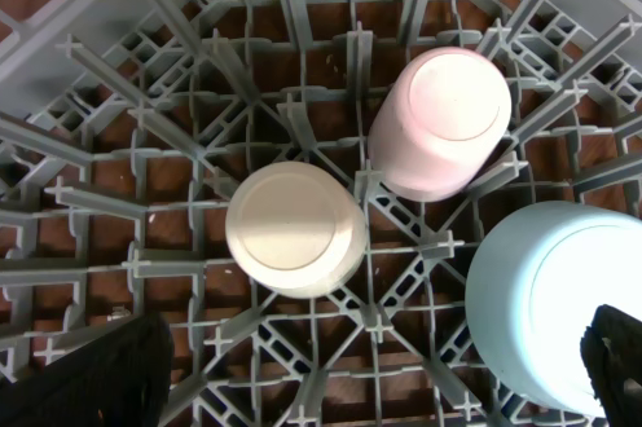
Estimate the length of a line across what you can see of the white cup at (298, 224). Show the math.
True size ≈ 5.8 cm
Edges: (267, 286), (325, 172)
Apparent size = √((325 - 267)² + (286 - 172)²) = 128 px
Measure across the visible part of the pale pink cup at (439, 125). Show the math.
True size ≈ 5.7 cm
Edges: (388, 94), (488, 154)
Apparent size = √((488 - 388)² + (154 - 94)²) = 117 px
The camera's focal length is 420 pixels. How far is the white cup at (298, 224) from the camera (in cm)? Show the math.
Depth = focal length × true size / apparent size = 420 × 5.8 / 128 = 19.0 cm
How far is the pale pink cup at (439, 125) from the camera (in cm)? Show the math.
Depth = focal length × true size / apparent size = 420 × 5.7 / 117 = 20.5 cm
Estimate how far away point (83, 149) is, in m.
0.276
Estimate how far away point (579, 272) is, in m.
0.197
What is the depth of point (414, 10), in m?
0.264
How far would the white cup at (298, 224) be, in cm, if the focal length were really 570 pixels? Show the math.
Depth = focal length × true size / apparent size = 570 × 5.8 / 128 = 25.8 cm
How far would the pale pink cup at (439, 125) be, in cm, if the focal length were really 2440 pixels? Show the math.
Depth = focal length × true size / apparent size = 2440 × 5.7 / 117 = 118.9 cm
